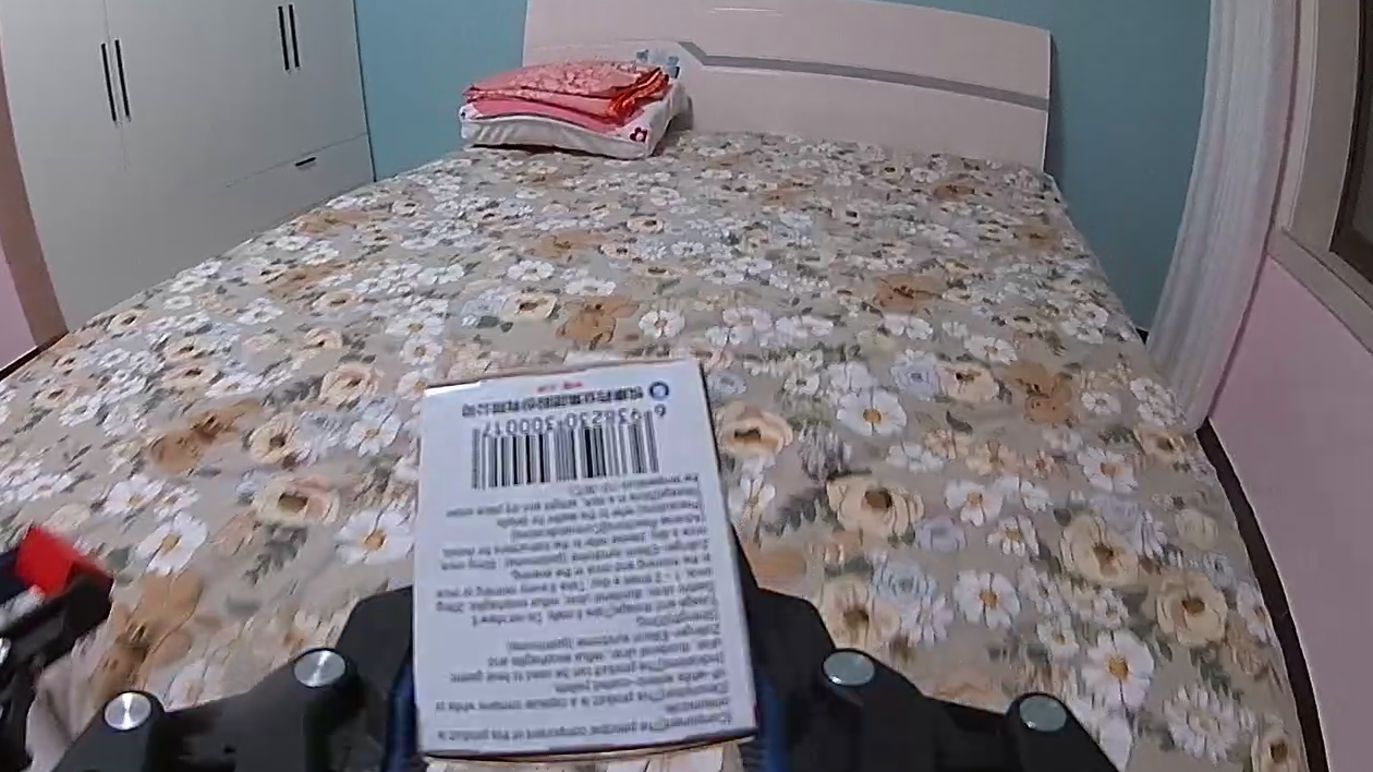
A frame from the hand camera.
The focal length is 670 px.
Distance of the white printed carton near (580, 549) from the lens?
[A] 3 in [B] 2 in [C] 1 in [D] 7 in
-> [A]
